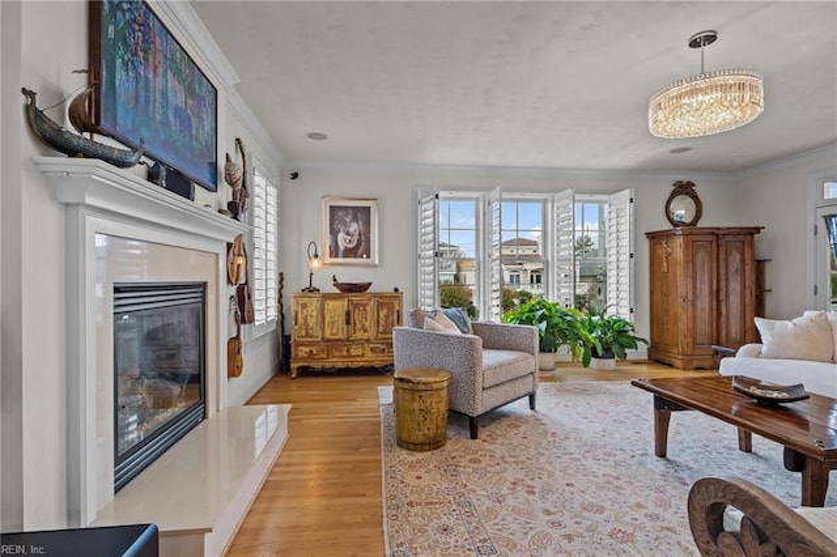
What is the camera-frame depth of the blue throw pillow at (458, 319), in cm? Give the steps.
Edge pixels: (446, 308), (470, 333)
True size across the view ~ 31.4 cm
Size in the image = sqrt((470 - 446)**2 + (333 - 308)**2) = 35 px
Focal length ~ 390 px
Depth = focal length * true size / size in the image = 390 * 31.4 / 35 = 349.9 cm
